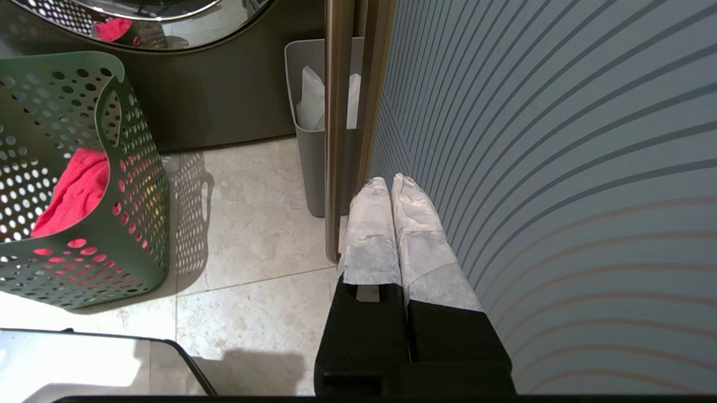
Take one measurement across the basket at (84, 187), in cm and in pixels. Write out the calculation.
True size ≈ 47.3 cm
Opposite edges: (84, 51), (84, 308)
Apparent size = 308 − 51 = 257 px
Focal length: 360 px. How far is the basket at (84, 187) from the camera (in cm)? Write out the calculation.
Depth = focal length × true size ÷ apparent size = 360 × 47.3 ÷ 257 = 66.3 cm
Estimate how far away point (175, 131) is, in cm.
84.9
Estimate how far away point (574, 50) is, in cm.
16.9
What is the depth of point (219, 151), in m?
0.927
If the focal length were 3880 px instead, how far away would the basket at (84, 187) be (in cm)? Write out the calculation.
Depth = focal length × true size ÷ apparent size = 3880 × 47.3 ÷ 257 = 714.1 cm
